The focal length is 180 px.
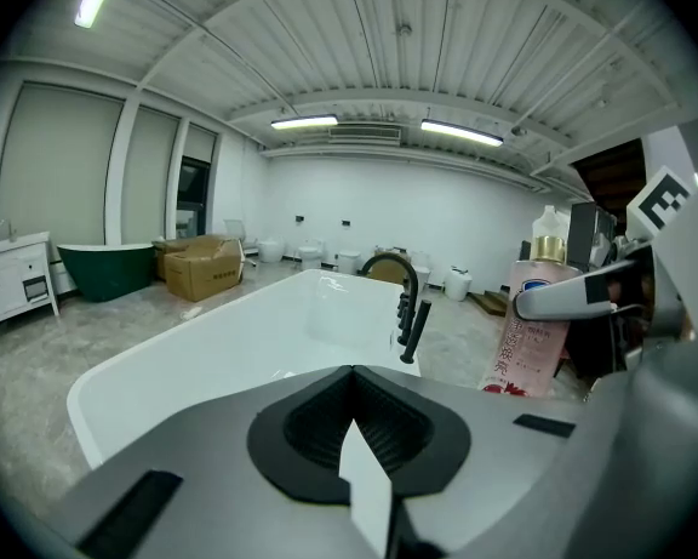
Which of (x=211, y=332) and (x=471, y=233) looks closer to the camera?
(x=211, y=332)

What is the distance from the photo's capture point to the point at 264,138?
10.436 ft

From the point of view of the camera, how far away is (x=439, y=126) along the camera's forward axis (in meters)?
1.82

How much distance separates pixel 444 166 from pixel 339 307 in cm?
343.8

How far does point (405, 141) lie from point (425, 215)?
5.105ft

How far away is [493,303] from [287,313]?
3.39 m

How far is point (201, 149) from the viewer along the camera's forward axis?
234.3 cm

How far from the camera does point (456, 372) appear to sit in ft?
3.90

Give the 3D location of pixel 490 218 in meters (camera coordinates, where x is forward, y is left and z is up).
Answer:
(3.017, -2.809, 1.216)

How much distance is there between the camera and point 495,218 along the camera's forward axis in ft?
9.81

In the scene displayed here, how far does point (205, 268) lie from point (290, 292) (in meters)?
1.31

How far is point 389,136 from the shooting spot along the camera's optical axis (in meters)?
2.55

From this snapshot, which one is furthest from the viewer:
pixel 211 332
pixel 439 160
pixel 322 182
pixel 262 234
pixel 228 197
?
pixel 262 234

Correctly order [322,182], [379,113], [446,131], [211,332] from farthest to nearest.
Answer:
1. [322,182]
2. [379,113]
3. [446,131]
4. [211,332]

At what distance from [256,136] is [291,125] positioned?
1243mm

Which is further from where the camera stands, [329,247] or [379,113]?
[329,247]

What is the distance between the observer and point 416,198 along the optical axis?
10.884 feet

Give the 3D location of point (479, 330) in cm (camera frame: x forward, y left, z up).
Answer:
(193.7, -161.0, -63.0)

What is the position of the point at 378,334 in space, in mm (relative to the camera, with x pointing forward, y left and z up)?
(1194, -199, -368)

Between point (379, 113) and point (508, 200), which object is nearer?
point (379, 113)

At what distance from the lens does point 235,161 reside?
2971mm

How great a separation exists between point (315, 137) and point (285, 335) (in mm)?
3844

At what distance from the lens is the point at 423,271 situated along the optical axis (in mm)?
3102
